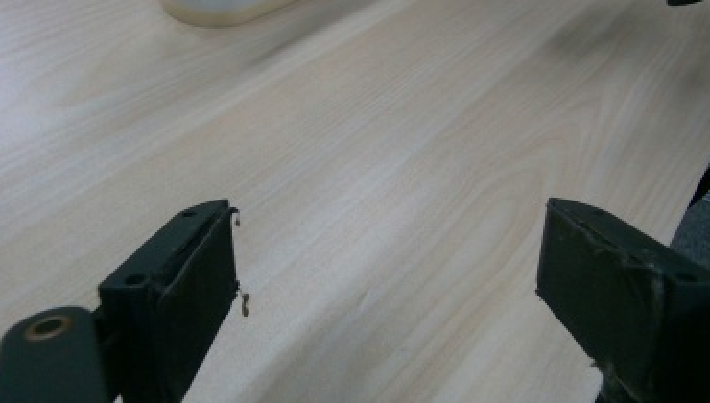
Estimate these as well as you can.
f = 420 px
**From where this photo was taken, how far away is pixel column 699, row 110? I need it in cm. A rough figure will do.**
I'd estimate 24cm.

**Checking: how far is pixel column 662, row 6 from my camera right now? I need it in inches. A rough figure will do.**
Its depth is about 12in.

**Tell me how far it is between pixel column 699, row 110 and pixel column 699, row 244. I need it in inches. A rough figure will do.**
It's about 36in.

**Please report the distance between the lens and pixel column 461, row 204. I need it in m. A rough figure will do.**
Somewhere near 0.18m.

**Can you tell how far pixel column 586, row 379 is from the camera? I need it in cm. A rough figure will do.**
Somewhere near 15cm.

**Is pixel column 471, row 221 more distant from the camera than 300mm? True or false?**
false

